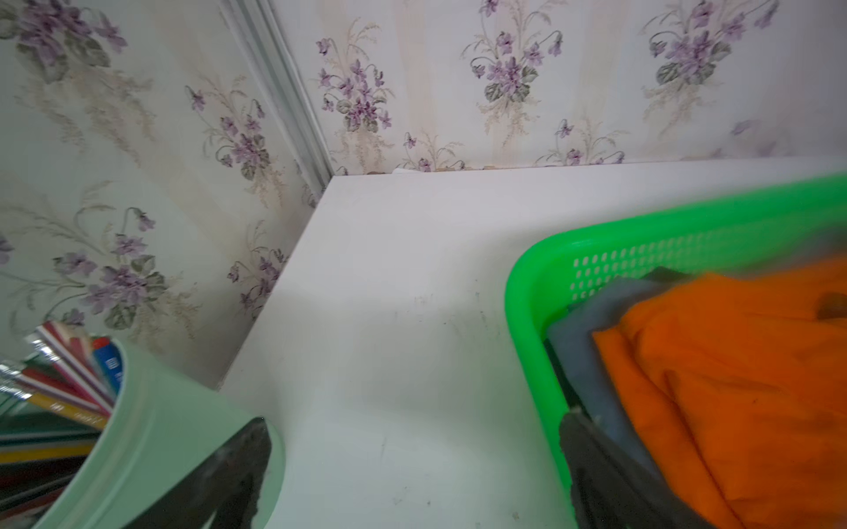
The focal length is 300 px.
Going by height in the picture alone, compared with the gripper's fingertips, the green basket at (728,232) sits higher.
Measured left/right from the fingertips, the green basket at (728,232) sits 23.7 cm right.
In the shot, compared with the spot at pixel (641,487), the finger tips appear higher.
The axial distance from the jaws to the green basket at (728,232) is 14.9 cm.
